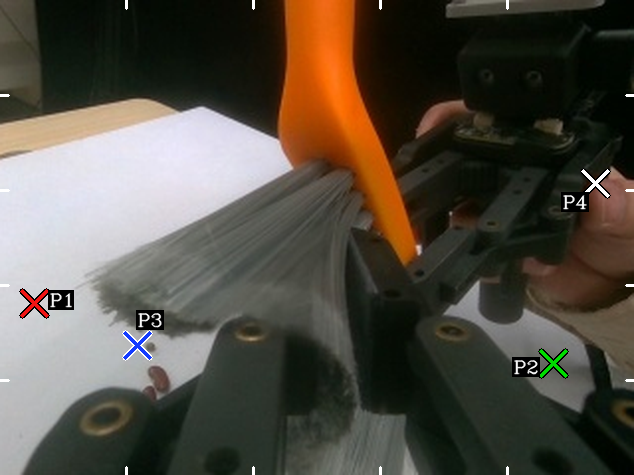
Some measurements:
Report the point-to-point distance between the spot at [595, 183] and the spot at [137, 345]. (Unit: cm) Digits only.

22.9

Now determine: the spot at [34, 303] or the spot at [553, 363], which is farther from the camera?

spot at [553, 363]

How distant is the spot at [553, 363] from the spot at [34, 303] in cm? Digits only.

36.5

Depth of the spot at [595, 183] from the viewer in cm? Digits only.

16.2

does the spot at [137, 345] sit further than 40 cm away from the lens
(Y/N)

N

